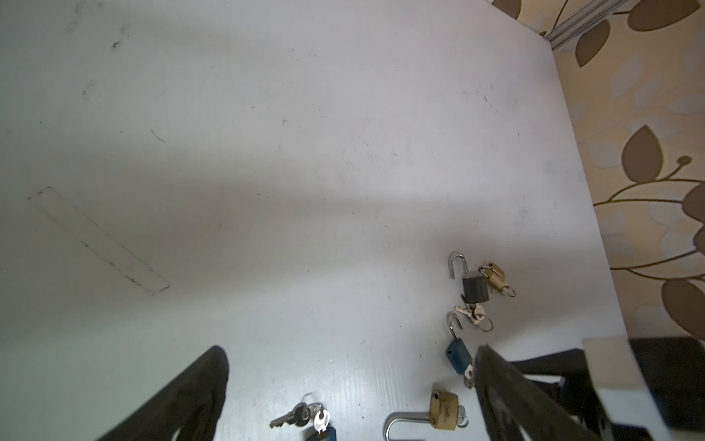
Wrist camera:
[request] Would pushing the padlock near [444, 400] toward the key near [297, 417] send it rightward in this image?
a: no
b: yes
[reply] a
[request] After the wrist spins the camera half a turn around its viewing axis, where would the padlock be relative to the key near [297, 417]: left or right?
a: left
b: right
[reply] a
